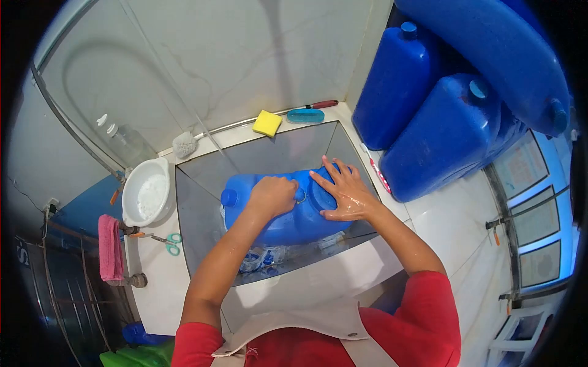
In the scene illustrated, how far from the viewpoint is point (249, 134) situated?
595 millimetres

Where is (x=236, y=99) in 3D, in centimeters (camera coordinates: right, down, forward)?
(-18.7, -25.4, 51.0)

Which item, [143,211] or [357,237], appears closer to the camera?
[143,211]

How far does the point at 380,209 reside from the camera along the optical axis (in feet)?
1.18

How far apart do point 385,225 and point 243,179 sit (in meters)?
0.33

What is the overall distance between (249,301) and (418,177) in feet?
1.71

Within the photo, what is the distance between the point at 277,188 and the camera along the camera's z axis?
1.205 ft

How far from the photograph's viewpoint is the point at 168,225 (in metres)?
0.46

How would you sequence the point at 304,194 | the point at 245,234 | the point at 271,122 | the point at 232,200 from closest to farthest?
the point at 245,234 → the point at 232,200 → the point at 304,194 → the point at 271,122

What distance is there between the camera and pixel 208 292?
0.25 m

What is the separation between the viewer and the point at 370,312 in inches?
9.94

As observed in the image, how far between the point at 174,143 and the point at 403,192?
2.286 feet

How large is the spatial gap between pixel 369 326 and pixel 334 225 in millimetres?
263

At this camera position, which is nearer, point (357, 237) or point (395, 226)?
point (395, 226)

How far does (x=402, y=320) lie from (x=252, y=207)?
32.7 centimetres

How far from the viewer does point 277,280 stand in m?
0.43

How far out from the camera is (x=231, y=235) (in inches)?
12.71

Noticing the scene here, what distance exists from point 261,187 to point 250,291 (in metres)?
0.28

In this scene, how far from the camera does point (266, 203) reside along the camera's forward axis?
35.4 centimetres

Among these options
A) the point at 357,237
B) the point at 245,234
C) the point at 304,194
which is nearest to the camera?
the point at 245,234

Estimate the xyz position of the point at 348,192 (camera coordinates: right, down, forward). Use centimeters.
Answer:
(10.3, 2.0, 38.2)

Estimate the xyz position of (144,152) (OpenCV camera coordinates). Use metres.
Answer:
(-0.518, -0.105, 0.473)

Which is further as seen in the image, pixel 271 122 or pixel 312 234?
pixel 271 122
